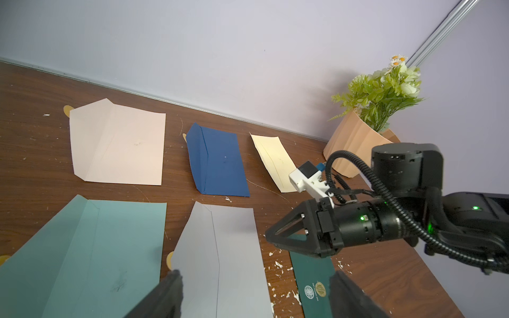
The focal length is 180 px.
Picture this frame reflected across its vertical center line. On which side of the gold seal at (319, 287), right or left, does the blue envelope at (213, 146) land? right
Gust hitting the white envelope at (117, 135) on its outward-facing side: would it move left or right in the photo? right
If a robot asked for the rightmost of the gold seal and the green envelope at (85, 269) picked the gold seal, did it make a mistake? no
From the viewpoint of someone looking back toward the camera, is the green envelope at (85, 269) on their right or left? right
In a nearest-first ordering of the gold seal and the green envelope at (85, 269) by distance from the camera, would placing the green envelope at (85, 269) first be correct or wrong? correct
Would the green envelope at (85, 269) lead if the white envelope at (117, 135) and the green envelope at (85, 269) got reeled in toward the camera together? yes
